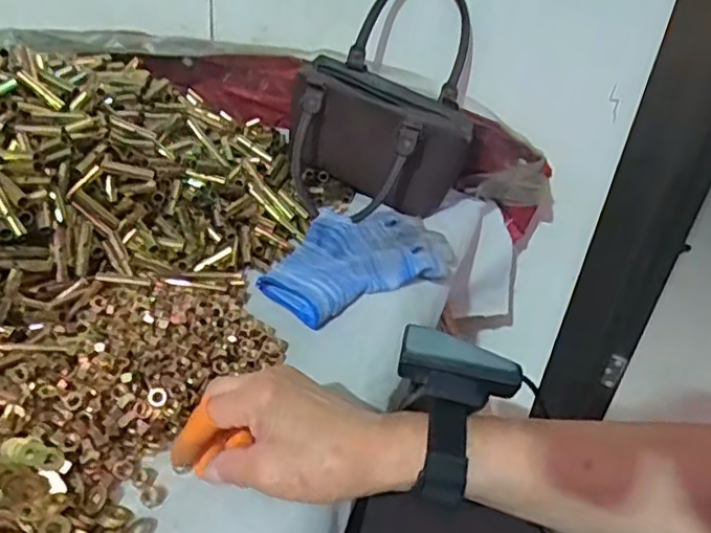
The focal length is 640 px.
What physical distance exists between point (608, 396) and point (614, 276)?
0.193m

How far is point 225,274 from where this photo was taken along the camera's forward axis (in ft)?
1.885

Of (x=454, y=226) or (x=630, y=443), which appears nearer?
(x=630, y=443)

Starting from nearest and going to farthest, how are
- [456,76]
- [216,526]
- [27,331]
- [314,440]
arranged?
1. [314,440]
2. [216,526]
3. [27,331]
4. [456,76]

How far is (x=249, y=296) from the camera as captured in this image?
0.559 meters

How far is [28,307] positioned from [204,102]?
17.21 inches

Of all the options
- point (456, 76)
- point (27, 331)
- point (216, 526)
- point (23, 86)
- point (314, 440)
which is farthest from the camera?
point (456, 76)

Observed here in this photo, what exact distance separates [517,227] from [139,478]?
1.615 ft

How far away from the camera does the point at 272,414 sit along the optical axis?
354mm

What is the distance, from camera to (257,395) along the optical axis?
35.8 cm

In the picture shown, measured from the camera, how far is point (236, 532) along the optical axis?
39.8 cm

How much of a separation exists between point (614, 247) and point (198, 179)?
53.2 centimetres

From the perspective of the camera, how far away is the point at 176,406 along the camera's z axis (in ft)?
1.438

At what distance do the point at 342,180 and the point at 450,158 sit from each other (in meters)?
0.121

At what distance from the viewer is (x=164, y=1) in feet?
2.615

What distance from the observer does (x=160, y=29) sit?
814 millimetres

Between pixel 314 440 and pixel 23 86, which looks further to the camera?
pixel 23 86

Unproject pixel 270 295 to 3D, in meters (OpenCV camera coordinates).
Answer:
(-0.073, 0.025, 0.554)

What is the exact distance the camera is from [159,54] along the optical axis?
767 millimetres

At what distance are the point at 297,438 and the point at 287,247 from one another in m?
0.291

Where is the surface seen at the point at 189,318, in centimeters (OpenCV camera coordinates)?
(-12.9, 4.1, 50.0)

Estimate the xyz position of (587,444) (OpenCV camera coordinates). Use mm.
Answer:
(128, 98, 354)
